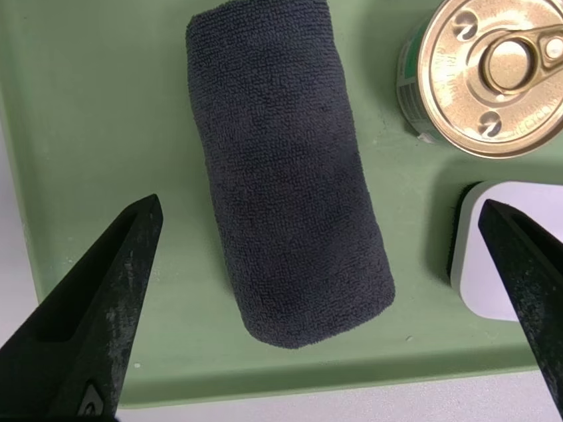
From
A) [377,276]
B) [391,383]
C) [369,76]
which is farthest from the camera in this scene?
[391,383]

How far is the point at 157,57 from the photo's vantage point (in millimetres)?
184

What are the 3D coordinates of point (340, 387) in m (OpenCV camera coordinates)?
(0.029, 0.088, 0.210)

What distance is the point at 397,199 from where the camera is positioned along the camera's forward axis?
0.198 meters

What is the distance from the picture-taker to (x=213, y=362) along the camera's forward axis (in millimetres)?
209

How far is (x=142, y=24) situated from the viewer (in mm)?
182

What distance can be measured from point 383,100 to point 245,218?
8.7 centimetres

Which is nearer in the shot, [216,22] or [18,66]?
[216,22]

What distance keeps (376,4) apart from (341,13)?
0.016m

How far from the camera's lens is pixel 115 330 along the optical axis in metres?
0.087

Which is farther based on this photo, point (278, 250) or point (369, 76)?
point (369, 76)

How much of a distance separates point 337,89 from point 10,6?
0.456 feet

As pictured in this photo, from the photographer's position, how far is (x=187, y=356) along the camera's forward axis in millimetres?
207

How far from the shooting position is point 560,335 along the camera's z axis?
0.280ft

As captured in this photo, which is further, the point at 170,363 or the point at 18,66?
the point at 170,363

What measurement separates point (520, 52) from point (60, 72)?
18.2 cm

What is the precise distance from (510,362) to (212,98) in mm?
192

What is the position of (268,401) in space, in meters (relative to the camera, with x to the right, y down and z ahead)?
(-0.007, 0.097, 0.214)

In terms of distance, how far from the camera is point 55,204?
192mm

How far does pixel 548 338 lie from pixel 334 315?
7.9cm

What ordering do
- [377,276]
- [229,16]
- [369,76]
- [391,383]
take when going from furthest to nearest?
[391,383] → [369,76] → [377,276] → [229,16]

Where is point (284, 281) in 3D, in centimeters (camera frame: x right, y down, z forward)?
(0.1, 2.5, 15.4)

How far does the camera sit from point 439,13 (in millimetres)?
151
